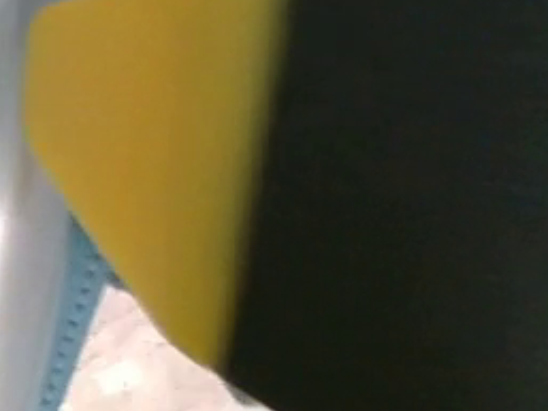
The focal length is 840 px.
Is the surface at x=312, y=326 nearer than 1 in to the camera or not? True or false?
false
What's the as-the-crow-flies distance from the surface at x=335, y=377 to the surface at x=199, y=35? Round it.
1 in
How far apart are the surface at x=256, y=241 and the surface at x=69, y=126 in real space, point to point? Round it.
1 in
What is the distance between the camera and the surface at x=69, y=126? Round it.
3 in
